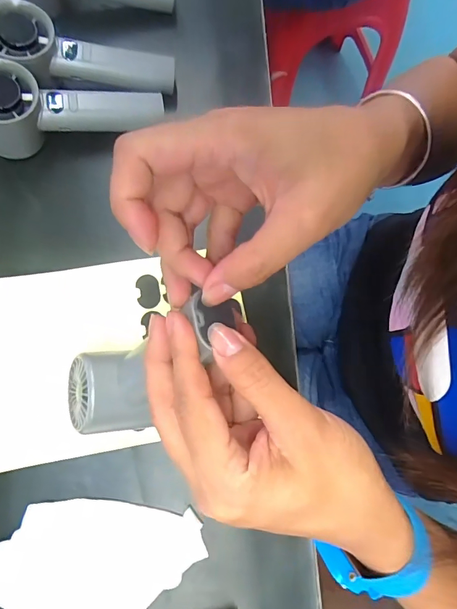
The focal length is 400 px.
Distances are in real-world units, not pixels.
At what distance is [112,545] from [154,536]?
3.1 centimetres

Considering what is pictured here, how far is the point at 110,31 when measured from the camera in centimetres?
40.1

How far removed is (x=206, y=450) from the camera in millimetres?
165

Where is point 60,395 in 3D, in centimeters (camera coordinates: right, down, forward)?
(-13.6, 7.4, 32.2)

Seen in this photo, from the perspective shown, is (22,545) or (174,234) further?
(22,545)

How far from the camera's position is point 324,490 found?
165mm

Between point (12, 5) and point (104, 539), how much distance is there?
1.394 feet

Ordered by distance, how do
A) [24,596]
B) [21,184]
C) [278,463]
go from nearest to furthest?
[278,463] → [24,596] → [21,184]

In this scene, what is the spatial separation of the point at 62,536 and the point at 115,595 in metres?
0.056

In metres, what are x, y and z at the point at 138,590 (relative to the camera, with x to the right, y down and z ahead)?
(-0.066, 0.208, 0.291)

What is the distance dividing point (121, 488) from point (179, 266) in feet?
0.692

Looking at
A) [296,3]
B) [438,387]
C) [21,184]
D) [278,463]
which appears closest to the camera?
[278,463]

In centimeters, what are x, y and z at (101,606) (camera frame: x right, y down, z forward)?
(-9.1, 21.6, 28.6)

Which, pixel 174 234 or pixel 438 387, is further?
pixel 438 387

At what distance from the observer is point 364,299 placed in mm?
437

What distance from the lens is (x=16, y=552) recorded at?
0.942 feet

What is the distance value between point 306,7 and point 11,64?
1.860 ft

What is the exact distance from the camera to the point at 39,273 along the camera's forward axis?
336 millimetres

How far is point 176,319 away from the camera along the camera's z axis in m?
0.185

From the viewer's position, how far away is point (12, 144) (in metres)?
0.338

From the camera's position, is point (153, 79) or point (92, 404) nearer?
point (92, 404)

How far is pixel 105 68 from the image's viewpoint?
35.2cm

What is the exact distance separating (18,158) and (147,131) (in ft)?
0.841
